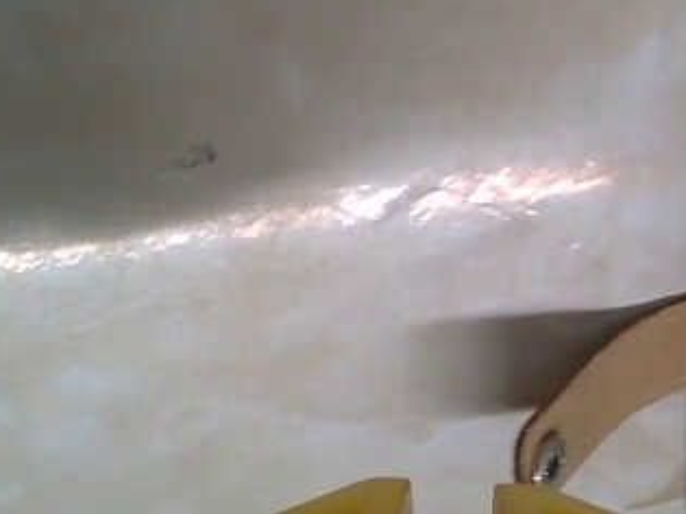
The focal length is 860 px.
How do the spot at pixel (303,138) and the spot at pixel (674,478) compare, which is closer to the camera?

The spot at pixel (303,138)

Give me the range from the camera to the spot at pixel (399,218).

134 mm

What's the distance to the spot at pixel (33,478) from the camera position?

139 mm

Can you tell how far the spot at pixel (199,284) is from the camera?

130 mm

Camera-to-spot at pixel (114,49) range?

112 mm

